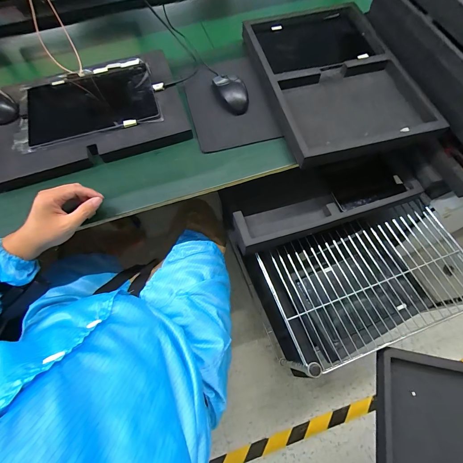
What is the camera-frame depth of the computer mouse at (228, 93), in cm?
56.3
